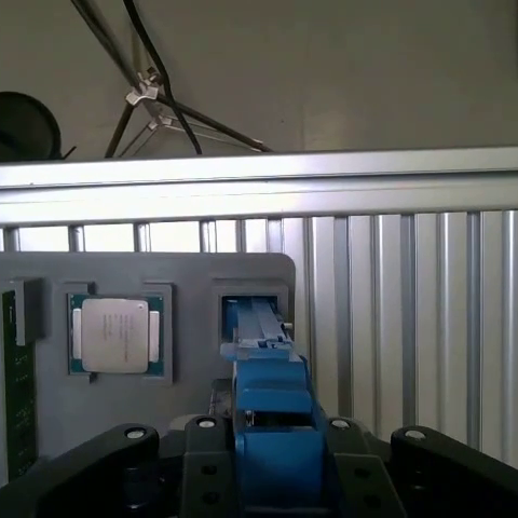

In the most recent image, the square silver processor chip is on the left.
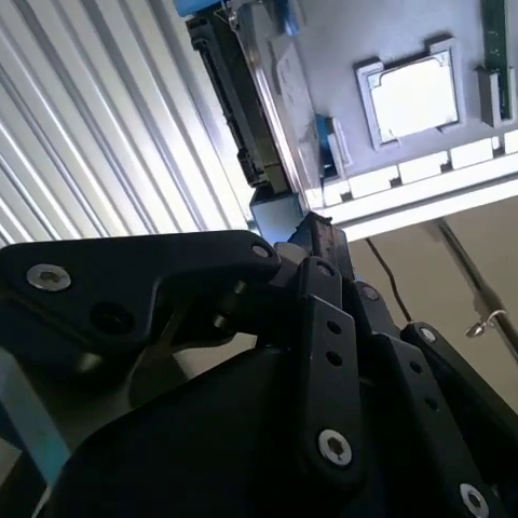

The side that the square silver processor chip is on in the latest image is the right.
